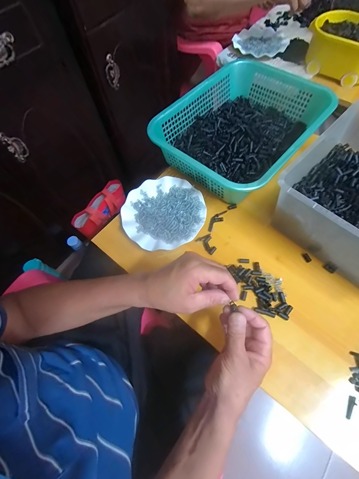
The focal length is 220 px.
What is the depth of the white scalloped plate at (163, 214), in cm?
49.4
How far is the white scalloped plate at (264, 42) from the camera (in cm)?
78.4
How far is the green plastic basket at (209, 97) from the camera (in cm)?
54.2
